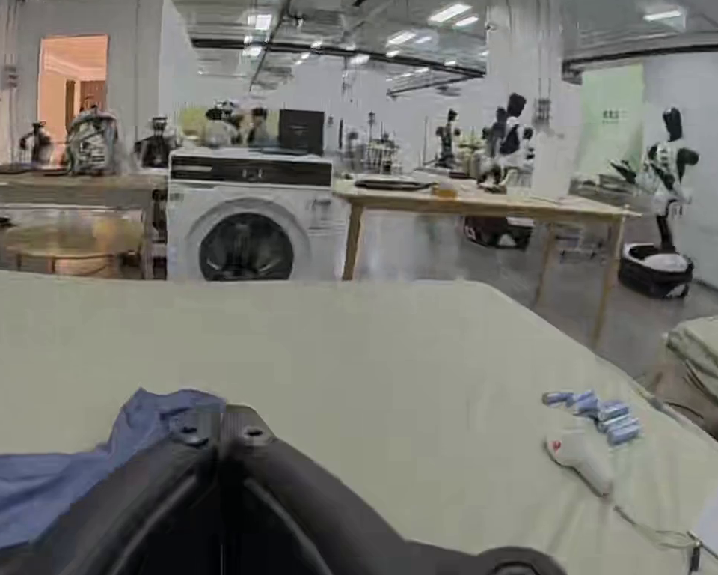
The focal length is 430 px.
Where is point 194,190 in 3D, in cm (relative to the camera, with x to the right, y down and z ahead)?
(-55.1, -32.6, 133.4)

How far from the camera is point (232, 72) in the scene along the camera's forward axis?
24.824ft

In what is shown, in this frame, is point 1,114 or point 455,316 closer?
point 455,316

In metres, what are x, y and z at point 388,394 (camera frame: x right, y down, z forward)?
(0.051, 0.163, 0.655)

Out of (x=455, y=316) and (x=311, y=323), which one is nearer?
(x=311, y=323)

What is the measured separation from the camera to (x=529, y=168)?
413.5 cm

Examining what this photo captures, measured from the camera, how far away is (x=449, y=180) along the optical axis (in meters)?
1.946

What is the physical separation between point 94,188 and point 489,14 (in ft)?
23.200

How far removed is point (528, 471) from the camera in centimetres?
51.3

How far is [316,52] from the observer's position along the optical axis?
752.3cm

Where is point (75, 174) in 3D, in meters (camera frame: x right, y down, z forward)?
(-1.094, -0.431, 1.353)

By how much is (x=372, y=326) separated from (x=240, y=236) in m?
0.804

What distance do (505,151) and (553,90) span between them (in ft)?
9.949

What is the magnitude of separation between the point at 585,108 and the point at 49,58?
7667mm

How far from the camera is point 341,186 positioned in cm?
165.0

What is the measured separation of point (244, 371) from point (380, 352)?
25.3 centimetres

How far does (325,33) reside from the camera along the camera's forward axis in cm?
758.7

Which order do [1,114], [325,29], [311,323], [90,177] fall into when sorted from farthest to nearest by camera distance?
[325,29], [1,114], [90,177], [311,323]

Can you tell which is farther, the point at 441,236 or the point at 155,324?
the point at 441,236

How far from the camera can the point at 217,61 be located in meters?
7.402

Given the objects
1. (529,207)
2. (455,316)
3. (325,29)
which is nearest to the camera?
(455,316)

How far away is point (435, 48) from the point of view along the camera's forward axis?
26.593ft

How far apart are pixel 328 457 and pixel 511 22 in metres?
7.079
